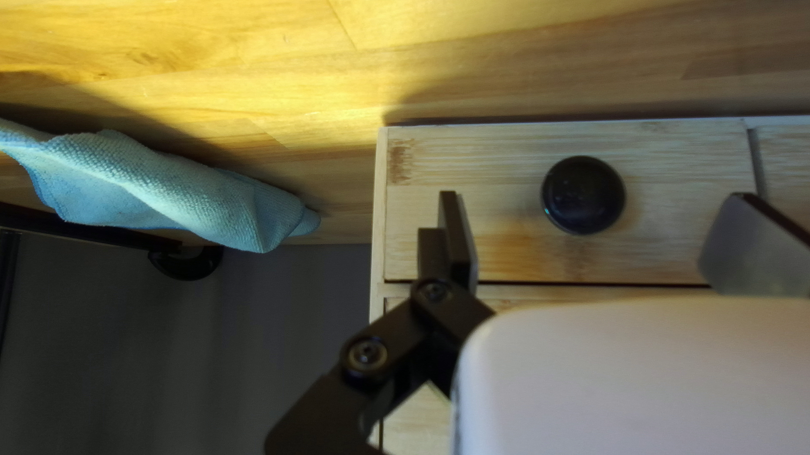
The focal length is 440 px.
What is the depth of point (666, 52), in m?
0.160
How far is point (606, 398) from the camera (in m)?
0.062
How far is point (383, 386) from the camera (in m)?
0.093
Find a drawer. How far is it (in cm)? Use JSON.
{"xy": [493, 164], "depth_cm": 20.1}
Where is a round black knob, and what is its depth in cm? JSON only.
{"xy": [583, 194], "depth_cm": 17.9}
